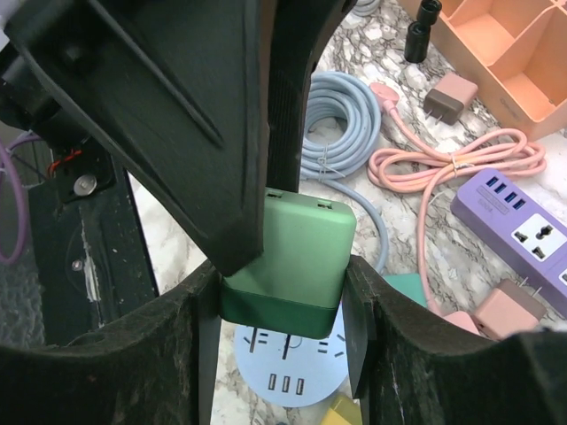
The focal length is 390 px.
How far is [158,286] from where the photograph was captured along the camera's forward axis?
16.19 inches

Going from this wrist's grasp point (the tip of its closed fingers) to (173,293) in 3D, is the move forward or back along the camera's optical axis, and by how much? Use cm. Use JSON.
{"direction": "back", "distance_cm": 4.5}

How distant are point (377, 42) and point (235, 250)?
1.525ft

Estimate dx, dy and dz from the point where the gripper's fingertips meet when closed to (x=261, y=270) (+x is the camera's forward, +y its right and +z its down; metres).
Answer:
(-0.023, -0.008, 0.000)

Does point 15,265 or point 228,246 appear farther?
point 15,265

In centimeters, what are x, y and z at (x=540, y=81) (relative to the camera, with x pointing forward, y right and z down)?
(40.3, 28.2, -14.3)

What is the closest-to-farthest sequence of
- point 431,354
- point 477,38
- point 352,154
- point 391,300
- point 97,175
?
point 431,354, point 391,300, point 352,154, point 477,38, point 97,175

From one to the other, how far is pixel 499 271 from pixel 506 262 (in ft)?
0.035

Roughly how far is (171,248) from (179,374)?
0.357 m

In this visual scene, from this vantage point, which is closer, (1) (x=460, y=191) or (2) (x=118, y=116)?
(2) (x=118, y=116)

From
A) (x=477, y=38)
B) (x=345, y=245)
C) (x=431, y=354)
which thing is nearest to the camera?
(x=431, y=354)

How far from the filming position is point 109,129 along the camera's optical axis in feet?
0.343

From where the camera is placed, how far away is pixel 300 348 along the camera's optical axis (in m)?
0.327

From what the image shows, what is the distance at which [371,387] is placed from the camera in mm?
88

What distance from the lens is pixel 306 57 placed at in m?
0.151

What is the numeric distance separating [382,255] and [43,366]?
342 mm

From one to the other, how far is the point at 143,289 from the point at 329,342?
20.9cm

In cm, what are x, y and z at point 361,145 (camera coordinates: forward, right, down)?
(39.2, 8.0, -6.9)

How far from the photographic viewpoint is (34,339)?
0.412 m

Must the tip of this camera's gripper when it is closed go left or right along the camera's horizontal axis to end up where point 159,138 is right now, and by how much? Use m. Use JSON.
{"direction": "left", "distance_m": 0.035}

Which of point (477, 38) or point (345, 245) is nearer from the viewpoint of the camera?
point (345, 245)

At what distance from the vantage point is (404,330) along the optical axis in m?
0.074

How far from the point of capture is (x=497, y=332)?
304 mm

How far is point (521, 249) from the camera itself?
32.1cm

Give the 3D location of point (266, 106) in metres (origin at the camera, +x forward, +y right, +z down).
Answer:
(0.105, -0.005, -0.029)

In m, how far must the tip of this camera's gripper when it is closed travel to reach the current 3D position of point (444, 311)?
0.252

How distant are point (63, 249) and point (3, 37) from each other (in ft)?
0.728
